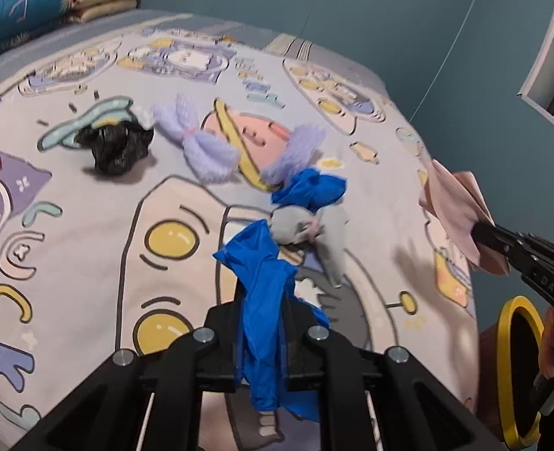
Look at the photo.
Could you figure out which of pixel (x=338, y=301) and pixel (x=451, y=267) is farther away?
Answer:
pixel (x=451, y=267)
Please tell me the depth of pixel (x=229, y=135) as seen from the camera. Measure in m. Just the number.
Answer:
0.329
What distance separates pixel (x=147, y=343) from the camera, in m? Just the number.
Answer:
0.152
